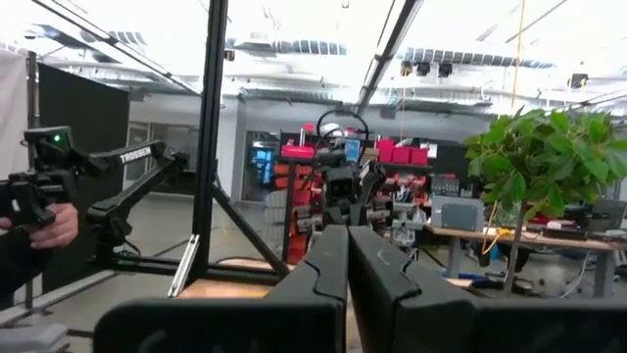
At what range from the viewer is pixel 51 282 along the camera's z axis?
6.383 feet

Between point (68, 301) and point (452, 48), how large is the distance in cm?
397.7

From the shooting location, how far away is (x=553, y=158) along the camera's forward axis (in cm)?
43.1

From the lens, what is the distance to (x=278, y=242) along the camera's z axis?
244.7 cm

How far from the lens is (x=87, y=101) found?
2.103 metres

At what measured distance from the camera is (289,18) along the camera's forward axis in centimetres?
322.4

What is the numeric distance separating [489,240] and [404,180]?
625 mm

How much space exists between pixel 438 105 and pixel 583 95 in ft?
5.220

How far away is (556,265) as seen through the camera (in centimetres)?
314.5

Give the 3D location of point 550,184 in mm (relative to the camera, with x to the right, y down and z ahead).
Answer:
(329, 11, 443)

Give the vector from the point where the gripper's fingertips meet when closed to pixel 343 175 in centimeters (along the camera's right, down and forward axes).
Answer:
(4.0, -2.2, 46.2)

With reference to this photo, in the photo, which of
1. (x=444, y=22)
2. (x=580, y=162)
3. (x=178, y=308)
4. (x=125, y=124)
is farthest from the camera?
(x=444, y=22)

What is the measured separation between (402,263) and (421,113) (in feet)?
13.408

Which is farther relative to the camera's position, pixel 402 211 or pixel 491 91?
pixel 491 91

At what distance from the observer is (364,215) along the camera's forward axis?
21.91 inches

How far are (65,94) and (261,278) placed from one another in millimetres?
2012

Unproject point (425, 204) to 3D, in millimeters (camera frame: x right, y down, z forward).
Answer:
(743, 184, 2142)

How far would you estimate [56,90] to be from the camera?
6.184 ft

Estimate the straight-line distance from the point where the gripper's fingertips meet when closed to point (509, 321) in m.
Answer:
0.076

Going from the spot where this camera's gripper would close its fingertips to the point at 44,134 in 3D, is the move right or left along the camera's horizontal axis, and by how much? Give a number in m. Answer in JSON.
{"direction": "left", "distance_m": 0.424}

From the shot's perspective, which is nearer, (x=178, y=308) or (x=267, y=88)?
(x=178, y=308)

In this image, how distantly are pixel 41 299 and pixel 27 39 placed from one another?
3.027 metres

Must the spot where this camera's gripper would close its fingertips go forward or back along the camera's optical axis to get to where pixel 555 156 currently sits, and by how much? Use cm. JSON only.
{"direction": "forward", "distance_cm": 31.9}

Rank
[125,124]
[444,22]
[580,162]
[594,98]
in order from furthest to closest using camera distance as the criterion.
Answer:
[594,98]
[444,22]
[125,124]
[580,162]

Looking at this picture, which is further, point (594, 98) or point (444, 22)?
point (594, 98)

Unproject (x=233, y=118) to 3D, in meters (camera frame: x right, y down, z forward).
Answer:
(-1.044, -0.754, 4.083)

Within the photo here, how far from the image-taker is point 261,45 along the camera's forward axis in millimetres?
3531
